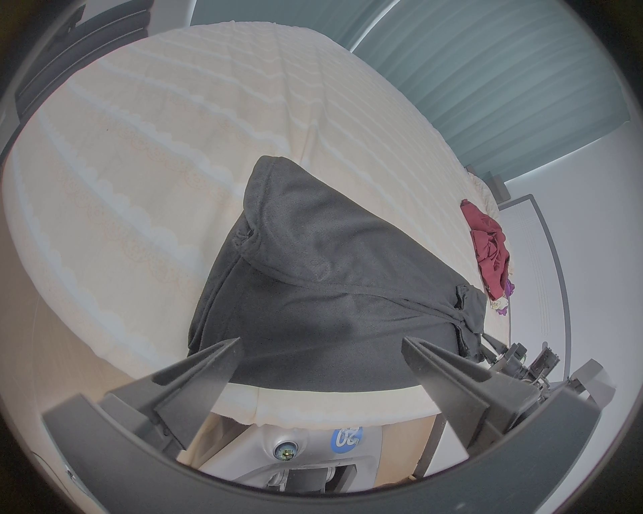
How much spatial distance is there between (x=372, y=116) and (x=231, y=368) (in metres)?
0.52

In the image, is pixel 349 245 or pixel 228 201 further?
pixel 349 245

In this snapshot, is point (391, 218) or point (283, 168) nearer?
point (283, 168)

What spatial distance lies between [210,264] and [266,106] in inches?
8.50

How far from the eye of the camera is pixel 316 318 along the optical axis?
0.475ft

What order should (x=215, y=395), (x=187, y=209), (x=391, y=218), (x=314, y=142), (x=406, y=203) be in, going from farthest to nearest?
(x=406, y=203), (x=391, y=218), (x=314, y=142), (x=187, y=209), (x=215, y=395)

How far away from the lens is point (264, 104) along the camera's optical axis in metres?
0.18

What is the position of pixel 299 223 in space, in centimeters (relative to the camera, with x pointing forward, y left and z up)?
(15.2, 1.9, 3.0)

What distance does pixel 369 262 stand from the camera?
189 millimetres

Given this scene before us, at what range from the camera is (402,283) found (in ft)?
0.69

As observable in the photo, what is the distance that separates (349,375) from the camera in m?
0.14

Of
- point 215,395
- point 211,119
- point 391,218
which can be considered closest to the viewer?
point 215,395

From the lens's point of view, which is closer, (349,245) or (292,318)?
(292,318)

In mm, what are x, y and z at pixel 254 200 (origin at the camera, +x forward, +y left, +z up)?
(134, 54, 46)

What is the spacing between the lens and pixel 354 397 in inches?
5.78

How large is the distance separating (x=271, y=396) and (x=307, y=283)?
0.10 meters

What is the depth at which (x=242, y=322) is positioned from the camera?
0.379ft

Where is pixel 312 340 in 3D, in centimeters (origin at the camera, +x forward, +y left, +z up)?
(13.7, 0.7, -7.0)

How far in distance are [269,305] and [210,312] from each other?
4.3 cm

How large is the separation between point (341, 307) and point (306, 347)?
0.05 m

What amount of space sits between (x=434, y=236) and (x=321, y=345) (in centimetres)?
32.0

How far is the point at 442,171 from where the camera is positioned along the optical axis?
533 millimetres

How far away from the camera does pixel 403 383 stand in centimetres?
16.9
